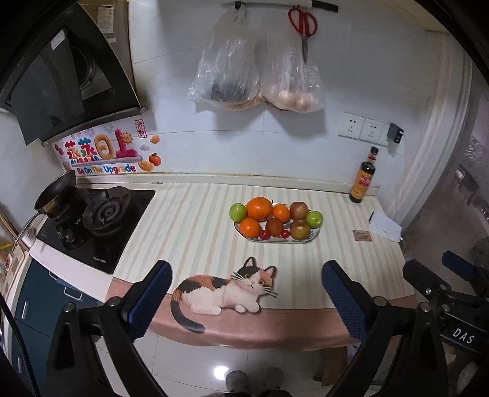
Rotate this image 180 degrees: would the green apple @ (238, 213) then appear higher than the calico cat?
no
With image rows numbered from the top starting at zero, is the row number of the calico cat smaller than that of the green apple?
no
